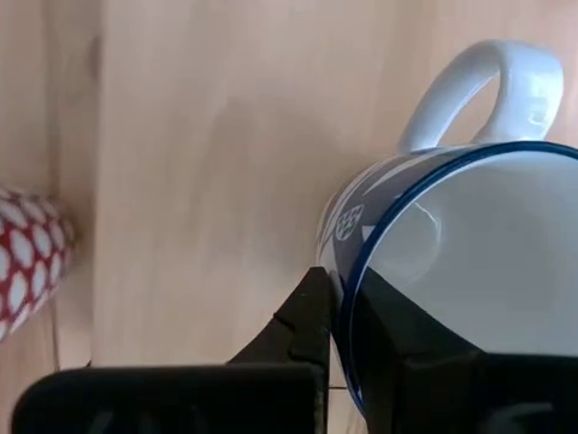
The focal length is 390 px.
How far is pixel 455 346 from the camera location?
2.48 inches

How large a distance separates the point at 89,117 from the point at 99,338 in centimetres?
12.5

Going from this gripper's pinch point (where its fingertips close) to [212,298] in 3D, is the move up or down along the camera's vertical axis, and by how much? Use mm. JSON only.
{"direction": "down", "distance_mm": 24}

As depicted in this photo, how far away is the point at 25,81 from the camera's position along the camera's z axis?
225 mm

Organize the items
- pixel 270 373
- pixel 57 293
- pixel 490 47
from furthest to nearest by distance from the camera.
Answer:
pixel 57 293 > pixel 490 47 > pixel 270 373

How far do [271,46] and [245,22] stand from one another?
0.054 feet

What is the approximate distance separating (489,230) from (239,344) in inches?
5.49

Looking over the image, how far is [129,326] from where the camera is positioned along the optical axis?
0.205m

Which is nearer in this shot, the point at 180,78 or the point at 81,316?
the point at 180,78

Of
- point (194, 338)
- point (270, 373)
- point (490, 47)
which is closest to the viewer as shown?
point (270, 373)

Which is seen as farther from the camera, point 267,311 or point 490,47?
point 267,311

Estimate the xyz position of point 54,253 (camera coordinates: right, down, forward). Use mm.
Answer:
(-119, 19, 200)

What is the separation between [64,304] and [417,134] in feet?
0.758

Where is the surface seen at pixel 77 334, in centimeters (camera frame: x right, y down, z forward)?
(-13.3, 7.4, 24.9)

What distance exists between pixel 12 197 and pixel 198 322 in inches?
4.24

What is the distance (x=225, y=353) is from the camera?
21.1 cm

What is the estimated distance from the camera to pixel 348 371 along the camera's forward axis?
90 millimetres

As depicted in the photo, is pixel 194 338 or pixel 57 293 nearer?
pixel 194 338

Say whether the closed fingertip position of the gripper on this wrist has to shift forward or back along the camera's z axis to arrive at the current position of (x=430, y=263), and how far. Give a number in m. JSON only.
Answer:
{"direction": "forward", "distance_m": 0.032}

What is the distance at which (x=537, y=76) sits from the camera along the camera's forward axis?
0.098 meters

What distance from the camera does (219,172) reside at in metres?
0.197

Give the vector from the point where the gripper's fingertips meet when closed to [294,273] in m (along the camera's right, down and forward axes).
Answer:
(-0.011, 0.011, 0.099)

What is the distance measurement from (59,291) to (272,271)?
13.9cm

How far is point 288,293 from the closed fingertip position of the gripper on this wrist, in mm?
103

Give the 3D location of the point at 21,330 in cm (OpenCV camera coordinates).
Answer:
(-16.6, 7.1, 24.5)

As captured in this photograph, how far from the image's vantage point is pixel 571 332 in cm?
11.3

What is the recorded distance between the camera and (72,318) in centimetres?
24.7
